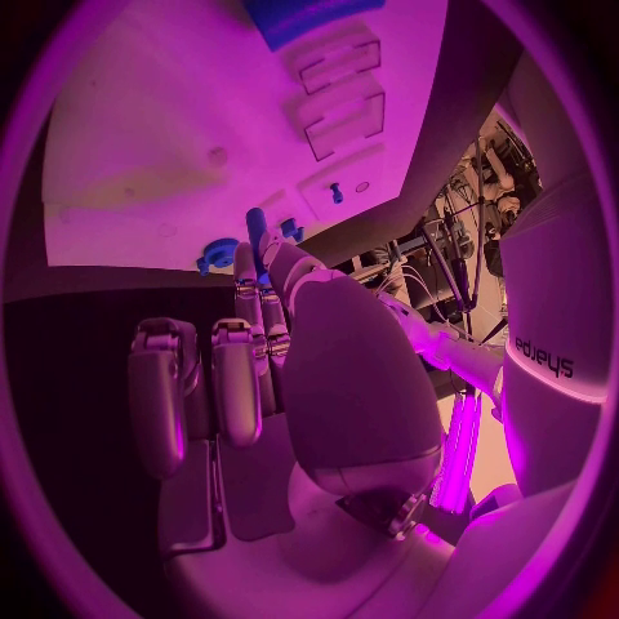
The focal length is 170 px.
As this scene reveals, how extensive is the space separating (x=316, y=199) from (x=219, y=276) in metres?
0.26

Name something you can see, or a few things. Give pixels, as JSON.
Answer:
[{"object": "peg", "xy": [257, 234]}]

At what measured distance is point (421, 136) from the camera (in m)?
0.15

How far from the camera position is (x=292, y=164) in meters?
0.16

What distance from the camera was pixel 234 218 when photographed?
0.20m

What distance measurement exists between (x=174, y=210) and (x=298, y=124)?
140mm

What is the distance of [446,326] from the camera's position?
0.41m

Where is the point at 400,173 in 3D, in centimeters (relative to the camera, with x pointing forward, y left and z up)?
(21.9, -15.2, 17.3)

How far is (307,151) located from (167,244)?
19.6 centimetres

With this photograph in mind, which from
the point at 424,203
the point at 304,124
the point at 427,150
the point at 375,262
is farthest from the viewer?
the point at 375,262

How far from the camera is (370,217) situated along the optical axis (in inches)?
14.07

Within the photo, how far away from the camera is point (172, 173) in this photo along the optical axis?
105mm

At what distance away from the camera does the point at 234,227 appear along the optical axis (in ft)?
0.72

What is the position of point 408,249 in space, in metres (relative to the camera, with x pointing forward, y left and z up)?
(1.174, -0.798, 0.370)

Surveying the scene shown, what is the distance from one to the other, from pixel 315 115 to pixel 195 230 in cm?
17.5

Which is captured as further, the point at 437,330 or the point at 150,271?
the point at 437,330

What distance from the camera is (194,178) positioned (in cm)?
12.2

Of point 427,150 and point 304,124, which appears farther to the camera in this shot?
point 427,150
